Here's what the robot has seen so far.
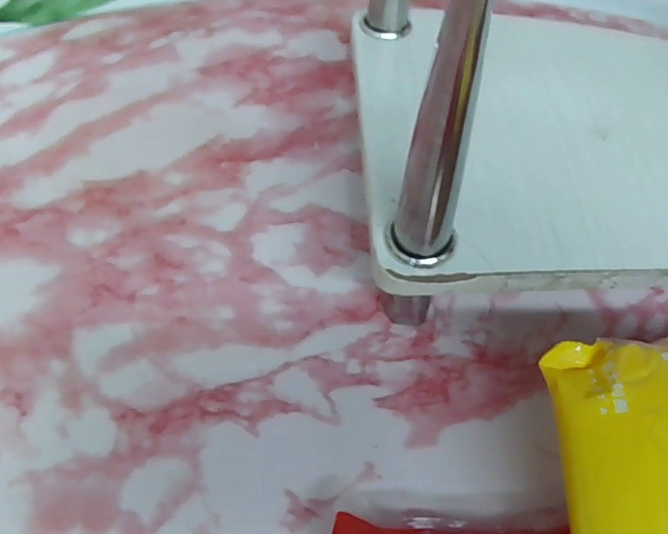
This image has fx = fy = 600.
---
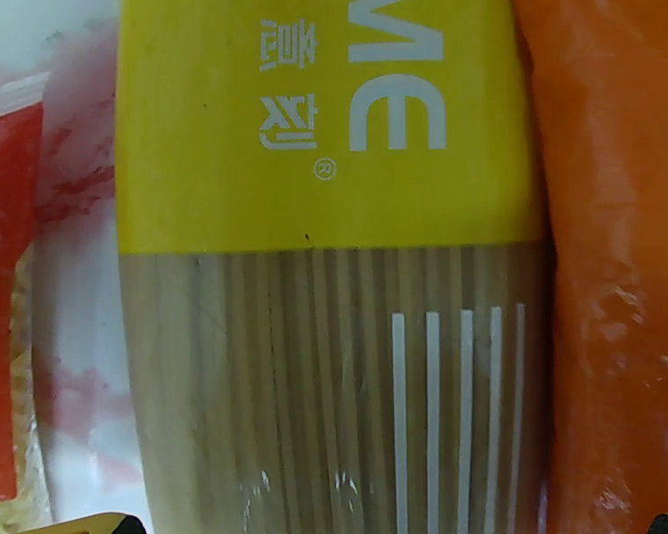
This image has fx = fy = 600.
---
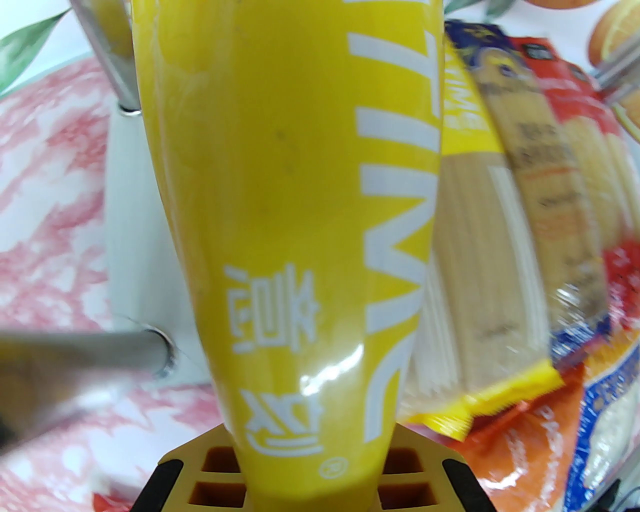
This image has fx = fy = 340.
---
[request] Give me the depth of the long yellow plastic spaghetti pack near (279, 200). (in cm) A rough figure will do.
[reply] 4 cm
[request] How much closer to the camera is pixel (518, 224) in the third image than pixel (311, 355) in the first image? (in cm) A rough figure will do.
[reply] 13 cm
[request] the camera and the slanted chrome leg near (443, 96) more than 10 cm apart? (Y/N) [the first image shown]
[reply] Y
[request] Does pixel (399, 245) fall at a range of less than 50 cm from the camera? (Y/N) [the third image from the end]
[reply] Y
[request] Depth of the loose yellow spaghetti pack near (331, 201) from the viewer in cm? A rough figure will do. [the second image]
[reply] 9 cm
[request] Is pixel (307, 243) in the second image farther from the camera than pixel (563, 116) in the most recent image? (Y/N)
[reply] N
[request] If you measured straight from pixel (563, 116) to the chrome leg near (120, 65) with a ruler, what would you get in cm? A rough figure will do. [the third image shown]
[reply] 31 cm
